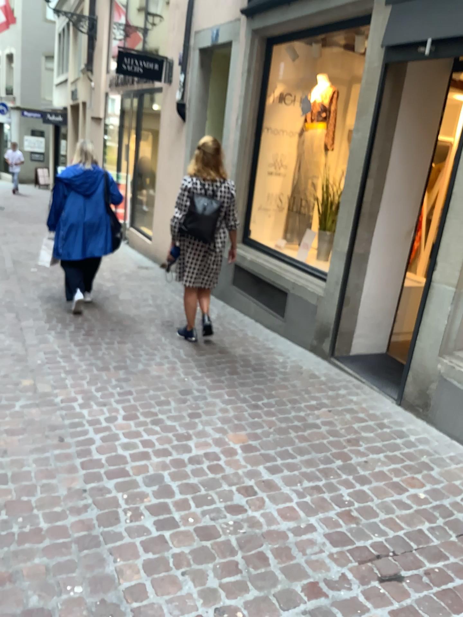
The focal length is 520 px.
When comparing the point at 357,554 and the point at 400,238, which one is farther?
the point at 400,238

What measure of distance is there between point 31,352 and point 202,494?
2.07 metres

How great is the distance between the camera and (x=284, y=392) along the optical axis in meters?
3.42

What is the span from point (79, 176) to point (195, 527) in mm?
3526

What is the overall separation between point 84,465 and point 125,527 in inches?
19.6

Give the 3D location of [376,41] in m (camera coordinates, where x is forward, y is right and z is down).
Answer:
(3.26, 0.91, -1.63)

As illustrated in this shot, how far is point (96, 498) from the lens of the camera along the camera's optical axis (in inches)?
87.0

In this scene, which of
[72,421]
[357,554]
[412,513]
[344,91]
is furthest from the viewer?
[344,91]

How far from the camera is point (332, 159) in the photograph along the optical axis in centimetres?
456

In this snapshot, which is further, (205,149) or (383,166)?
(205,149)

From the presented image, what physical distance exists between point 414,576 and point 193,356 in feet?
7.61

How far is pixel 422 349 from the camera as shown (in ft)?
10.4

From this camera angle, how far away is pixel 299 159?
4.98m

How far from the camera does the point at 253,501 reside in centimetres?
228

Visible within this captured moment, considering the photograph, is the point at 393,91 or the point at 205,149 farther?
the point at 205,149

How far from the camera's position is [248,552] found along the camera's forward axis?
6.47 ft

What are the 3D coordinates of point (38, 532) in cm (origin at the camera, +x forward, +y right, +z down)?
(199, -73, 88)

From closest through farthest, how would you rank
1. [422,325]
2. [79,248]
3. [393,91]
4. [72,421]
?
1. [72,421]
2. [422,325]
3. [393,91]
4. [79,248]

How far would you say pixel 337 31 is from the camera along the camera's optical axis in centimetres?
407

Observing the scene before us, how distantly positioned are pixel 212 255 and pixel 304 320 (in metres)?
0.95

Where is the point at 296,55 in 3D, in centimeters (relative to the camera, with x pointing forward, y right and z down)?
(471, 60, -223)

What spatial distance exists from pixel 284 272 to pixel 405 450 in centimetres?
219

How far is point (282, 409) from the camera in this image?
3.18m
